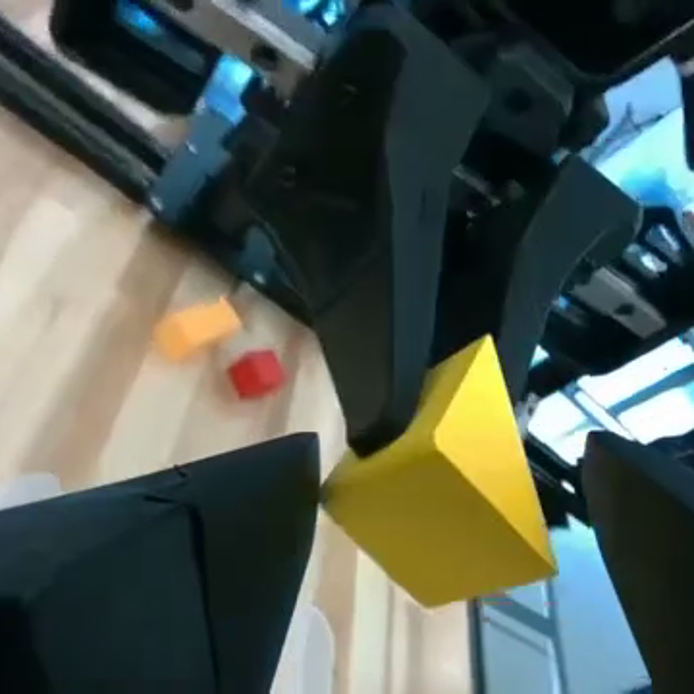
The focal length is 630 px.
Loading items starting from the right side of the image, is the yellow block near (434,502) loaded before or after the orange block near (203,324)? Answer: Before.
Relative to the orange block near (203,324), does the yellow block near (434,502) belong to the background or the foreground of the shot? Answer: The foreground.
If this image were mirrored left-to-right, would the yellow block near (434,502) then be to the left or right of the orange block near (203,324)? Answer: Left.
